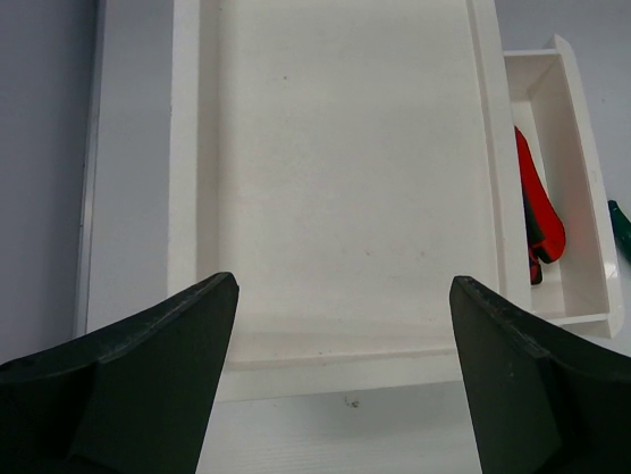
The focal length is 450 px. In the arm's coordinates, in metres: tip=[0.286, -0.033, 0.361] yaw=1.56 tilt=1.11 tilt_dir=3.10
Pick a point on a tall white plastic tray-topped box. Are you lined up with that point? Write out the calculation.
Tall white plastic tray-topped box: pixel (344, 174)
Spot straight below the gripper: (337, 304)
Gap right in the image ≈ 0.003 m
Gap up in the image ≈ 0.076 m
Image right, in the arm's axes = (cos(yaw), sin(yaw)) = (cos(1.56), sin(1.56)) = (0.011, 1.000)
Image up, in the arm's axes = (-sin(yaw), cos(yaw)) = (-1.000, 0.011)
Move = gap right × image right + gap up × image up = 0.003 × (0.011, 1.000) + 0.076 × (-1.000, 0.011) = (-0.076, 0.004) m
Target = tip + move = (0.286, -0.033) + (-0.076, 0.004) = (0.210, -0.029) m
Length of the move = √((-0.076)² + 0.004²) = 0.076 m
Lined up (within 0.02 m)? 0.076 ≥ 0.02, so no
